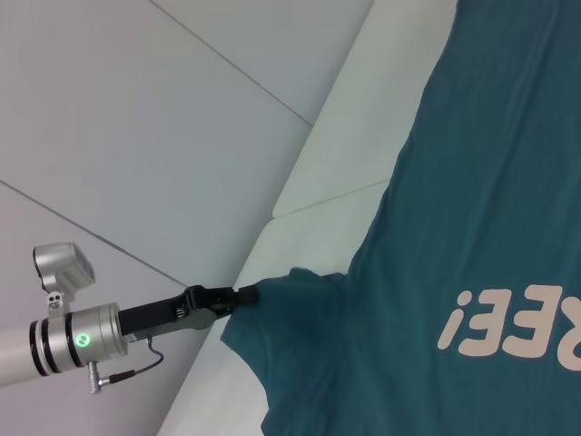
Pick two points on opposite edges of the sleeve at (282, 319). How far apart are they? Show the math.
Physical span ≈ 8.3 cm
Edges: (260, 301), (321, 351)
Span in the image = √((321 − 260)² + (351 − 301)²) = 79 px
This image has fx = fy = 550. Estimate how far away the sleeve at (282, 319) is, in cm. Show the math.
Depth = focal length × physical span ÷ span in the image = 550 × 8.3 ÷ 79 = 57.8 cm
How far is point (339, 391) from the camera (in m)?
0.511
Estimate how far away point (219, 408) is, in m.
0.722
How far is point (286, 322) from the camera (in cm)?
57.8
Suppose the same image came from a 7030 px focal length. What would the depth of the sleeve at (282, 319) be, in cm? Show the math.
Depth = focal length × physical span ÷ span in the image = 7030 × 8.3 ÷ 79 = 738.6 cm
